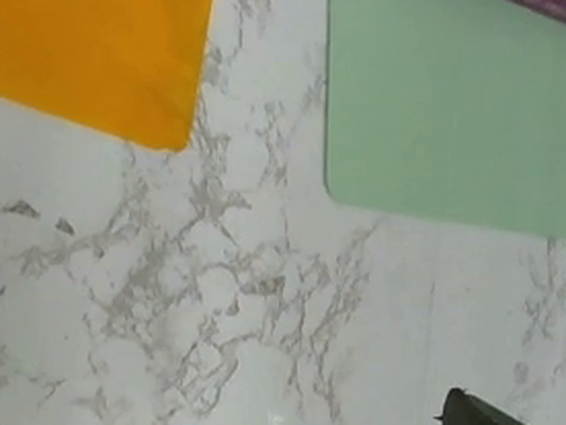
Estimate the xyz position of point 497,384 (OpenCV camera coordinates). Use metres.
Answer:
(0.129, 0.104, 0.487)

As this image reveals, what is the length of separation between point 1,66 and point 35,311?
104mm

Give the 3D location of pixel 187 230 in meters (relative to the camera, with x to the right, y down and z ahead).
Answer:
(-0.046, 0.009, 0.381)

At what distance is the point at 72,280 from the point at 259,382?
0.11 meters

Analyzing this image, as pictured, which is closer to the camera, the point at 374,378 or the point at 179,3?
the point at 179,3

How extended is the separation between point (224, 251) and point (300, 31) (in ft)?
0.41

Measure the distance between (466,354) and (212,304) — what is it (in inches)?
6.82

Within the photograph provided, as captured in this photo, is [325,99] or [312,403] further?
[325,99]

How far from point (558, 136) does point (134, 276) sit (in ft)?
1.03

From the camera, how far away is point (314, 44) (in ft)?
1.44

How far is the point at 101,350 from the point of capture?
348 mm

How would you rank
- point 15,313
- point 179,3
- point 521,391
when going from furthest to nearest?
1. point 521,391
2. point 179,3
3. point 15,313

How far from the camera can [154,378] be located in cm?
36.1

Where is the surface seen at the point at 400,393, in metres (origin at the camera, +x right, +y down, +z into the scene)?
(0.065, 0.100, 0.444)

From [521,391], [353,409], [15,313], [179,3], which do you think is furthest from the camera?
[521,391]

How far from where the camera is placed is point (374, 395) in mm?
433

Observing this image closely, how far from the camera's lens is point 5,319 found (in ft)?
1.07

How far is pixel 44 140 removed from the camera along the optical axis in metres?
0.35

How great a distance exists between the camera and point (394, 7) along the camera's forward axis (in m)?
0.47

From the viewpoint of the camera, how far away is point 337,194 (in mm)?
435

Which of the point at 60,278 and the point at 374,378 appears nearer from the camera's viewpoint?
the point at 60,278

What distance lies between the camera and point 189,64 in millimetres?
393

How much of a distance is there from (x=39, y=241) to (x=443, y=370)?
0.25m
